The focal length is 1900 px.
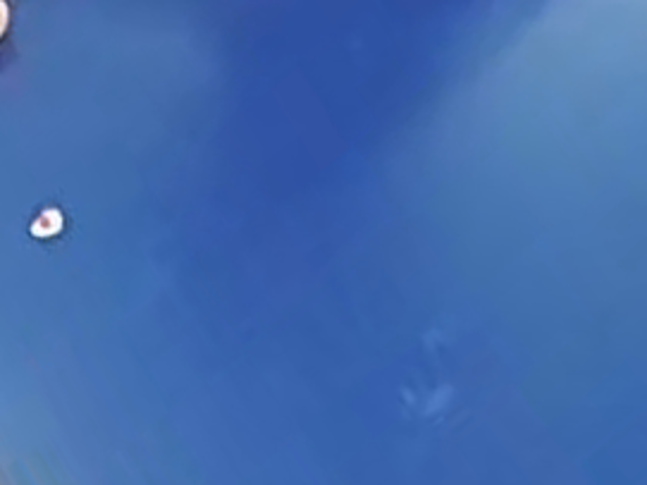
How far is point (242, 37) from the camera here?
693mm

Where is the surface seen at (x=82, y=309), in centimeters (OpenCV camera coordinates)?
(-7.3, 2.1, 57.8)

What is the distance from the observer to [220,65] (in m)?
0.674

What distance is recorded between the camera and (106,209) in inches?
23.93

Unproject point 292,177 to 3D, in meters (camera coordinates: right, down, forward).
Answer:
(-0.011, -0.022, 0.645)

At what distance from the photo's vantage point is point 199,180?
627 millimetres

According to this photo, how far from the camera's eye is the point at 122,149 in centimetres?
62.9

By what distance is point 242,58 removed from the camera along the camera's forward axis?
680 millimetres

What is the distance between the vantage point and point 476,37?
75.6 centimetres

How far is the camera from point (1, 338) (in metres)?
0.563

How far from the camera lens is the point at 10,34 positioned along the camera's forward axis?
673 millimetres

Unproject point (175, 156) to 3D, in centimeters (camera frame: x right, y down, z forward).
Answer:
(-4.9, -2.9, 63.3)
